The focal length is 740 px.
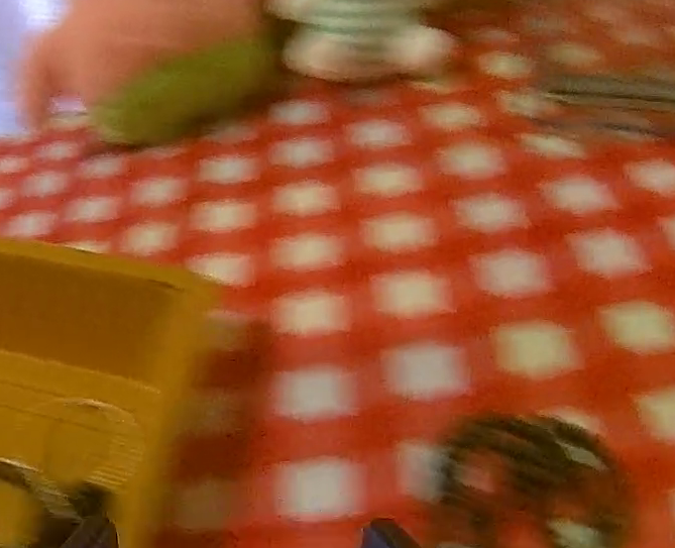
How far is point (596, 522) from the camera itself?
0.901 feet

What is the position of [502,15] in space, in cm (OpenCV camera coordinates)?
(14.5, -22.2, 61.3)

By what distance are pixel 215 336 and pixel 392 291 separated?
99mm

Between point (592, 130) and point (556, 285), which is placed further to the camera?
point (592, 130)

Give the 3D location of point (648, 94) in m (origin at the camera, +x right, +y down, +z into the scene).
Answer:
(0.192, -0.112, 0.428)

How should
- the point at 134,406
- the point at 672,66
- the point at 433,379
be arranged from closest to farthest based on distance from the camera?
the point at 433,379, the point at 134,406, the point at 672,66

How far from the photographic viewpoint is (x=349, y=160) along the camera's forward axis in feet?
1.656

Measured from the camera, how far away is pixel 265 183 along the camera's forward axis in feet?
1.669

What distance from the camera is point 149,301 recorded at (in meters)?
0.372

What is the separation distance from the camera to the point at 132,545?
26.9 cm

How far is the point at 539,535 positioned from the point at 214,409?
0.173 meters

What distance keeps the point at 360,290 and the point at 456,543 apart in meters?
0.163

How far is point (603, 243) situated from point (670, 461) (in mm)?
140

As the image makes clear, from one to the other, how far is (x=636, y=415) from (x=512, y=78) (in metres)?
0.303

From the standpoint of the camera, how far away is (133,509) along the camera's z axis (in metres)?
0.278

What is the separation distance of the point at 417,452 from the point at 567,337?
0.093m

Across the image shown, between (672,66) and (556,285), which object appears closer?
(556,285)

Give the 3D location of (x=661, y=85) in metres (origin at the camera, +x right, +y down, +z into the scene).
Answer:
(0.199, -0.118, 0.423)

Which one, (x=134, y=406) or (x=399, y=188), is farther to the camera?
(x=399, y=188)

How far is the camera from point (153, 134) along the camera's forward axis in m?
0.571

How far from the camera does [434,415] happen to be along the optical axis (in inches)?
13.24

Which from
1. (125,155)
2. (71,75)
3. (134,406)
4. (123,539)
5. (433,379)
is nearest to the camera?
(123,539)

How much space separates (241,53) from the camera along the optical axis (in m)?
0.550
